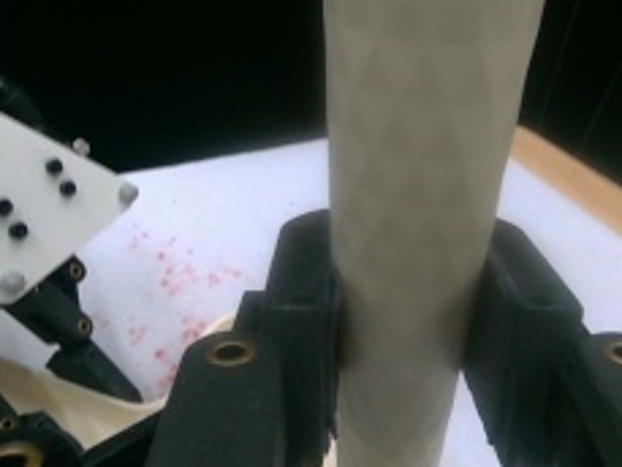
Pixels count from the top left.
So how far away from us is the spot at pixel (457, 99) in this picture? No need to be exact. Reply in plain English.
It's roughly 7cm from the lens.

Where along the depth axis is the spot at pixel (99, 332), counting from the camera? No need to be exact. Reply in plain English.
I'd estimate 30cm.

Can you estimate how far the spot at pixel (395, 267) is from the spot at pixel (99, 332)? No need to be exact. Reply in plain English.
Somewhere around 25cm.

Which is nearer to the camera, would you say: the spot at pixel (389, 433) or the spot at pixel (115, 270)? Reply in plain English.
It looks like the spot at pixel (389, 433) is nearer.

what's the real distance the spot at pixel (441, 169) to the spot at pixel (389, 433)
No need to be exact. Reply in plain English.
Just about 5cm.

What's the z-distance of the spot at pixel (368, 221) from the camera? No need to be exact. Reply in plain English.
It's about 8cm away.

